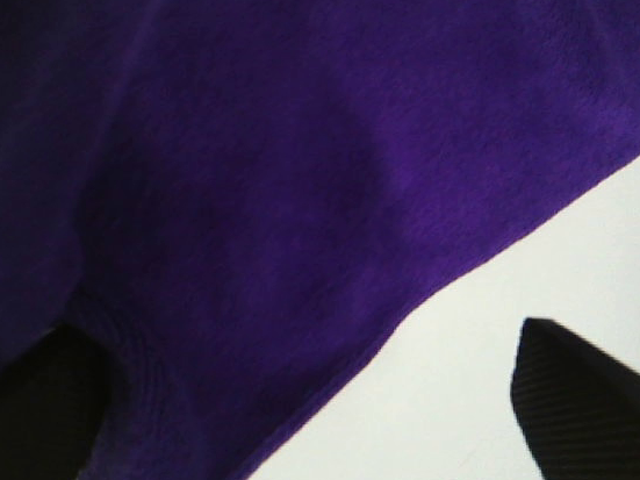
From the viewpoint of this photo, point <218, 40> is 12 centimeters away.
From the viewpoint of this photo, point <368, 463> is 20 centimeters away.
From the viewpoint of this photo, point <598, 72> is 17 centimeters away.
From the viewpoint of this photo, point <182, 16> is 11 centimeters away.
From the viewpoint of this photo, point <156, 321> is 12 centimeters away.
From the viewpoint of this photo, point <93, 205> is 11 centimeters away.
